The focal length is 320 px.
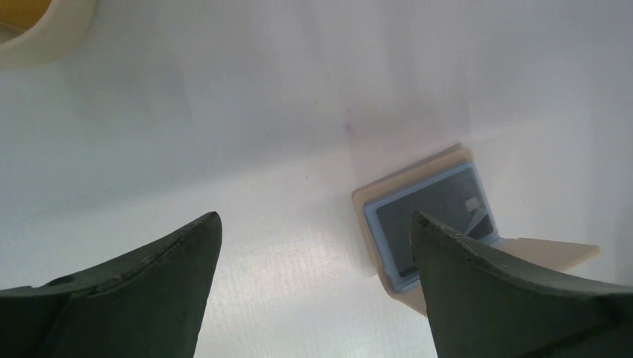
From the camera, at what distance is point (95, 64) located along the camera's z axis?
16.7 cm

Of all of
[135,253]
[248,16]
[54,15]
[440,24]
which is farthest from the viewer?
[440,24]

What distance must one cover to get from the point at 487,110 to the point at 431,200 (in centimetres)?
8.9

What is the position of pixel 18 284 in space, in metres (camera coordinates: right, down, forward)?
(-0.160, 0.056, 0.169)

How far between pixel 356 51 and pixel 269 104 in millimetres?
70

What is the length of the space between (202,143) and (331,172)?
85 millimetres

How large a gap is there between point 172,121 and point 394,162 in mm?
151

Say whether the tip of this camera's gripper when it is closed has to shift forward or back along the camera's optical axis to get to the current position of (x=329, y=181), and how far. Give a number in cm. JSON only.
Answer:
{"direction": "forward", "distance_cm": 7.2}

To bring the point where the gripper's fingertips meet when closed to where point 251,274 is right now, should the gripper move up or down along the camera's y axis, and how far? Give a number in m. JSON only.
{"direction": "down", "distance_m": 0.044}

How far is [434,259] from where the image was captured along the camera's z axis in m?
0.117

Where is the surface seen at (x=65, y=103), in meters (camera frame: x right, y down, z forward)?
(-0.131, -0.040, 0.165)

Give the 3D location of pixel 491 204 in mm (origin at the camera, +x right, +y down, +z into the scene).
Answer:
(149, 21, 274)

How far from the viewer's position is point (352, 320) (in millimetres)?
244

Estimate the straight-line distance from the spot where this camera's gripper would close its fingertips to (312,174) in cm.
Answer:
7.0

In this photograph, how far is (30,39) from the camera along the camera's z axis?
12.3cm

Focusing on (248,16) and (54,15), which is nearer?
(54,15)

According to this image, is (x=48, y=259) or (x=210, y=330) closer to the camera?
(x=48, y=259)

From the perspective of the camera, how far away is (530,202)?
0.951 ft

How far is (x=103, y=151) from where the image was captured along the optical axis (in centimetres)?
17.3

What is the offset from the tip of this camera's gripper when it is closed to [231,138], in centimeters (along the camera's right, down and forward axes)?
(-5.1, -4.3, 4.6)

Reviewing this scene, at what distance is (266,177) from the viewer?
0.674 ft

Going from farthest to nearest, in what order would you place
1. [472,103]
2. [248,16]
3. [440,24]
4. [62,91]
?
1. [472,103]
2. [440,24]
3. [248,16]
4. [62,91]

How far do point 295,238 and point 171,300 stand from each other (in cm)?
12.4

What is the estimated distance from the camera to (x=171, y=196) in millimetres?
188

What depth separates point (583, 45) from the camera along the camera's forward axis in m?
0.283

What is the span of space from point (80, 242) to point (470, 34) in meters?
0.294

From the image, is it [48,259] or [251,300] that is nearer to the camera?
[48,259]
